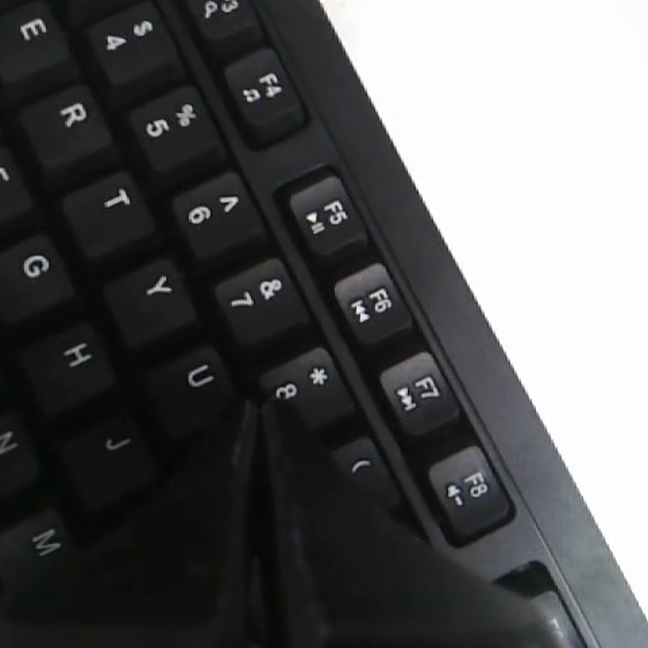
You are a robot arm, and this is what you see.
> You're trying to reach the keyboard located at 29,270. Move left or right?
left
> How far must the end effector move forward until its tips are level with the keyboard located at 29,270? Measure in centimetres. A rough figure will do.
2 centimetres
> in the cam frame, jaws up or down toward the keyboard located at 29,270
up
